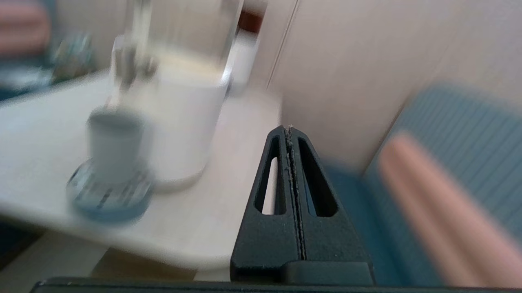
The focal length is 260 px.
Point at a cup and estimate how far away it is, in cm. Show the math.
Pixel: (115, 124)
Endpoints: (115, 108), (115, 183)
Apparent size = 183 − 108 = 75 px
Real size ≈ 12.1 cm
Depth = focal length × real size / apparent size = 260 × 12.1 / 75 = 41.9 cm
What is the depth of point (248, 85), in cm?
121.3
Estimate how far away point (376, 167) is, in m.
1.48
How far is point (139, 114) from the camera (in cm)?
45.0
